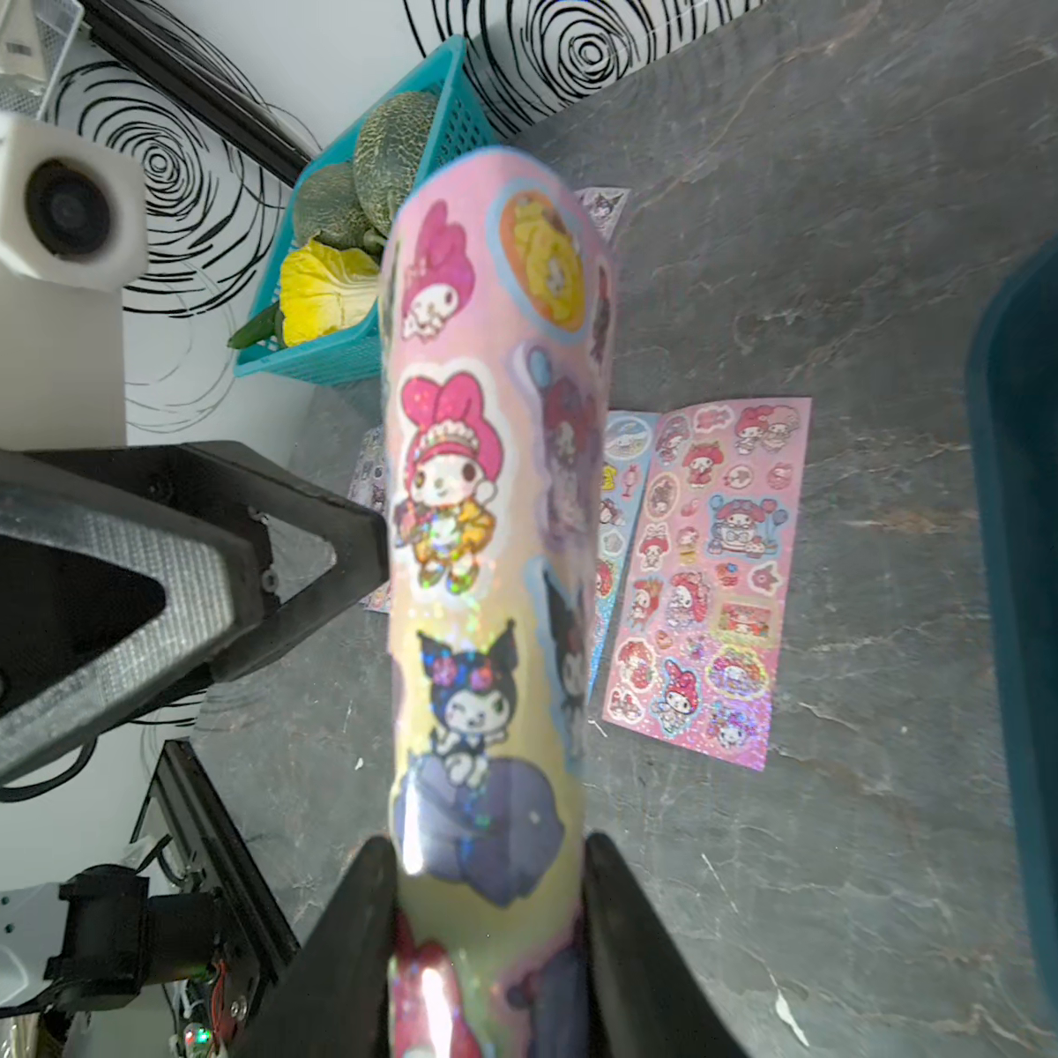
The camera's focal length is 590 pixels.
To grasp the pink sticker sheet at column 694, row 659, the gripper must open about 8.5 cm.
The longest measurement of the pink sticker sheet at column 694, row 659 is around 16.9 cm.
